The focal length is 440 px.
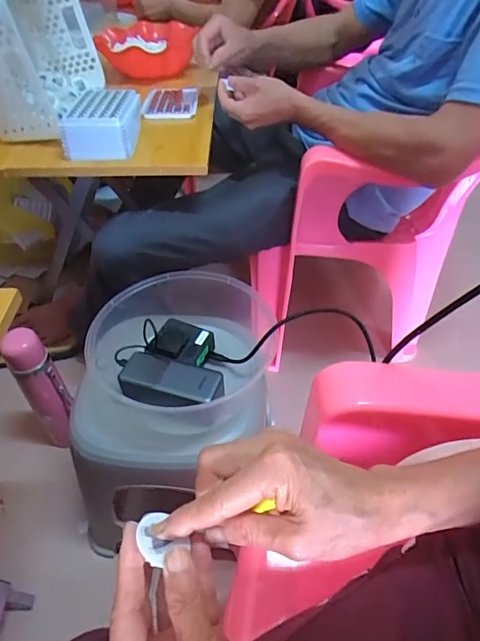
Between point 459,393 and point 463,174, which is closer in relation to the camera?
point 459,393

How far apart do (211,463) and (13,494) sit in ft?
2.33

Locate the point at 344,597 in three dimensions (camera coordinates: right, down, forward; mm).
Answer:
(72, 192, 303)

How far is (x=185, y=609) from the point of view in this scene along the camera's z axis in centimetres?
22.2

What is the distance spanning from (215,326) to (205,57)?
0.46 meters

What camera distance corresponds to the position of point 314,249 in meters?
0.82

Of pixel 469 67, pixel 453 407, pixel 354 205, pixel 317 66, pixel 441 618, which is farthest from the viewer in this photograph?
pixel 317 66

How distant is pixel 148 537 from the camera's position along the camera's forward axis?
25.0 cm

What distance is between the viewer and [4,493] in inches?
31.76

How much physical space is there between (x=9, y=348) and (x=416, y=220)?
791mm

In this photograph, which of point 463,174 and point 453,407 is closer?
point 453,407

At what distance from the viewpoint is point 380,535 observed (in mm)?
241

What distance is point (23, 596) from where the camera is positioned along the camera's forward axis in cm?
67.1

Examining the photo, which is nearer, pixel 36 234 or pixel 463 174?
pixel 463 174

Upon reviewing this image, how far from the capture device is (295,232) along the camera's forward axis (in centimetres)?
77.4

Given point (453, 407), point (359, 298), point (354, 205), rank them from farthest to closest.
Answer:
1. point (359, 298)
2. point (354, 205)
3. point (453, 407)

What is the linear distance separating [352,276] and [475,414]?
0.74 metres

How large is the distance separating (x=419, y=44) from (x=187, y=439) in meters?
0.67

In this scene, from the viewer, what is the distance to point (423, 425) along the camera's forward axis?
1.174 ft

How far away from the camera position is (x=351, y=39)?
0.90 metres

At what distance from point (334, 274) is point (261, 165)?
34.1 cm

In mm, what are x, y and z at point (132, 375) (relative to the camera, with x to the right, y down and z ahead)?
(-137, 70, 562)

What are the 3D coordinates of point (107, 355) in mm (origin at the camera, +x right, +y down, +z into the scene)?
(-182, 48, 601)
